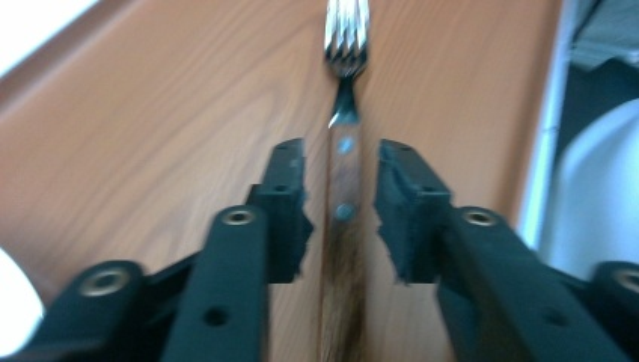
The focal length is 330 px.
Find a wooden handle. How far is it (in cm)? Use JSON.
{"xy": [342, 251], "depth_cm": 10.7}
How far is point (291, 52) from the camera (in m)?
0.18
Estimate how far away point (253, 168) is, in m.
0.15
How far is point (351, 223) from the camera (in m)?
0.11
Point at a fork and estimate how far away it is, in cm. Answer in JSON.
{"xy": [339, 222], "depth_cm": 11.4}
